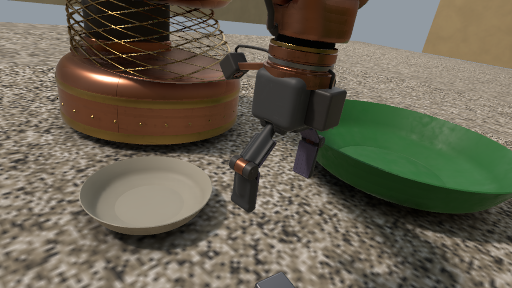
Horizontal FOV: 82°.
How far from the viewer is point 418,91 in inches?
85.37

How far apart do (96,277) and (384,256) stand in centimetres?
49.4

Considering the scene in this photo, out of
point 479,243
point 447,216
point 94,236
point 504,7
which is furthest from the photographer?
point 504,7

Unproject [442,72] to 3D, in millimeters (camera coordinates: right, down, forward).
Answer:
(2251, -863, 3537)

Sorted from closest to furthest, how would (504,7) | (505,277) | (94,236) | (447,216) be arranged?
(94,236)
(505,277)
(447,216)
(504,7)

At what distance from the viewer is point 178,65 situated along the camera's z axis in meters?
0.90

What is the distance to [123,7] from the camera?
0.92m

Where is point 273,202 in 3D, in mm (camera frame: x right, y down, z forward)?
(40, 132, 662)

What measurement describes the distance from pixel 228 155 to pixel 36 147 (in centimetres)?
48.5

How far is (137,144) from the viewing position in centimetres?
82.4

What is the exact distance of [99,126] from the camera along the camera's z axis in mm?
760

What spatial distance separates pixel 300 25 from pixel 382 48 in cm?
666.4

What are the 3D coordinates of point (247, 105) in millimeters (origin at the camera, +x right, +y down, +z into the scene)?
(-37, -169, 1290)

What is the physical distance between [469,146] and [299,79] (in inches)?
36.51

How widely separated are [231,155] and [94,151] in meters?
0.36

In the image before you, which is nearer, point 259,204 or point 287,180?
point 259,204

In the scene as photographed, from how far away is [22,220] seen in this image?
1.682 ft

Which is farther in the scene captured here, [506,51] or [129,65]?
[506,51]

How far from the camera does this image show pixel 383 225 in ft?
2.10

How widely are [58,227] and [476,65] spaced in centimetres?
670.5

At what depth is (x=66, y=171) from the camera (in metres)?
0.66

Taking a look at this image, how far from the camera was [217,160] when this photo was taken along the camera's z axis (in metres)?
0.80

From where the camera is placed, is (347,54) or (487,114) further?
(347,54)
